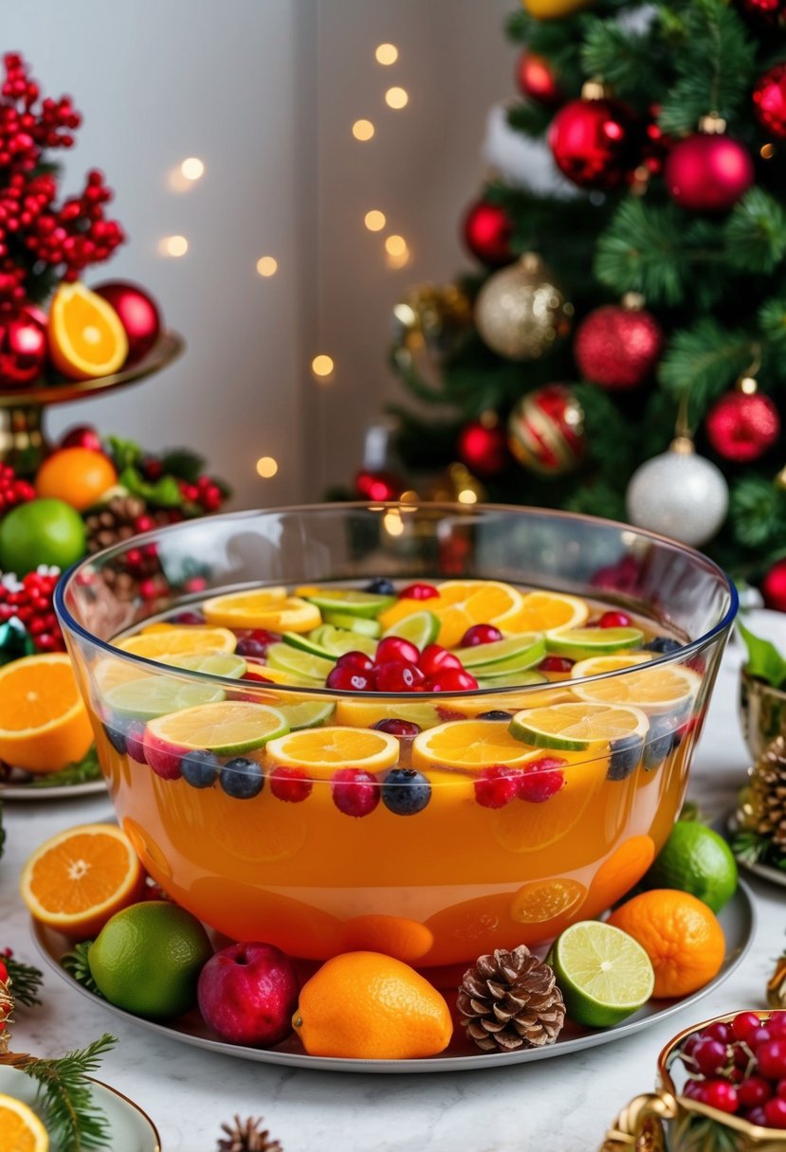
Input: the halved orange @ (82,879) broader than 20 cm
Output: no
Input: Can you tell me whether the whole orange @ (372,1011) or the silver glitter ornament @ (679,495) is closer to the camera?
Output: whole orange
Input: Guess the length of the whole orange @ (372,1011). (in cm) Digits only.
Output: 7.6
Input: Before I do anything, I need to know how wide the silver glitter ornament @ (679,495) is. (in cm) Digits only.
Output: 7.6
